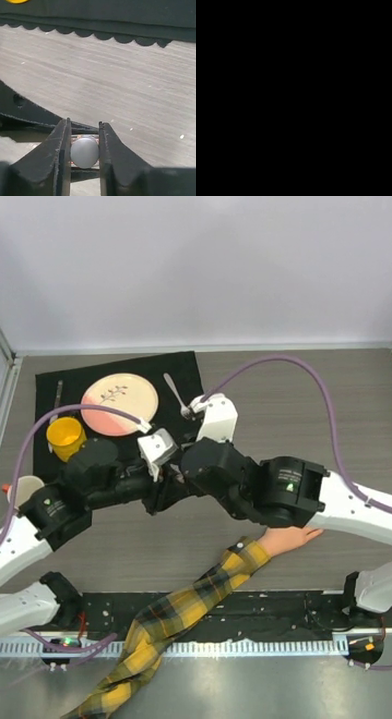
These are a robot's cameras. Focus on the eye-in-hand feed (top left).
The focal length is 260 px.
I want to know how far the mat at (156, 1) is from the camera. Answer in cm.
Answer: Somewhere near 44.7 centimetres.
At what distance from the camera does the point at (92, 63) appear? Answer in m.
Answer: Roughly 0.458 metres.
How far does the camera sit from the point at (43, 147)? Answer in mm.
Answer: About 101 millimetres.
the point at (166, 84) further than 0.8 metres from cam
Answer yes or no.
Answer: No.
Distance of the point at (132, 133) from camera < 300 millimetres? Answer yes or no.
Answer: No.
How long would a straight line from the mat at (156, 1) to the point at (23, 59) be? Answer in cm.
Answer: approx 26.3 centimetres
